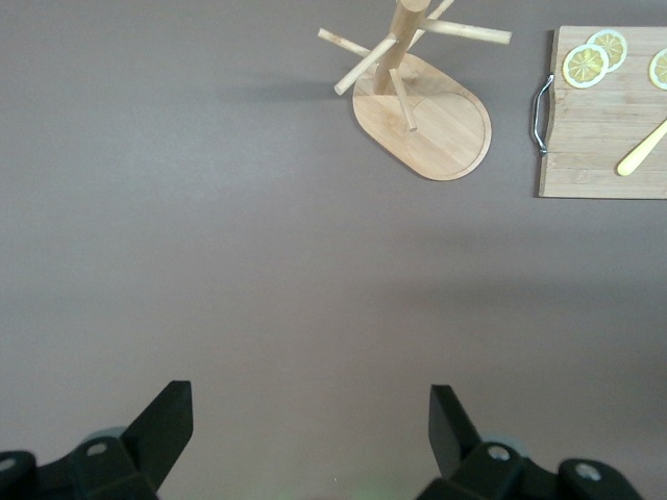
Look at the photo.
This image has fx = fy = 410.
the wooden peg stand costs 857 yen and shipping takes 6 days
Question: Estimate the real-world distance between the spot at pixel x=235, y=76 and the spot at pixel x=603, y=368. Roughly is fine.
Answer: The distance from the spot at pixel x=235, y=76 to the spot at pixel x=603, y=368 is 74 centimetres.

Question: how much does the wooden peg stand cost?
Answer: the wooden peg stand costs 857 yen.

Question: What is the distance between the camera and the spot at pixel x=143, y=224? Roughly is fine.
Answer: Along the camera's viewing axis, the spot at pixel x=143, y=224 is 62 centimetres out.

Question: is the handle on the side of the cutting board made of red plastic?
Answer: no, it's silver metal

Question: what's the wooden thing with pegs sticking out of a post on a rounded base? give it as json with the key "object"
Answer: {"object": "mug tree"}

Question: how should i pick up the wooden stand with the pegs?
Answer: grip it firmly by the central post and lift it straight up, keeping clear of the pegs.

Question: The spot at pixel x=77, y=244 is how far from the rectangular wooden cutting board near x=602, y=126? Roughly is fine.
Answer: The rectangular wooden cutting board near x=602, y=126 and the spot at pixel x=77, y=244 sit about 82 centimetres from each other.

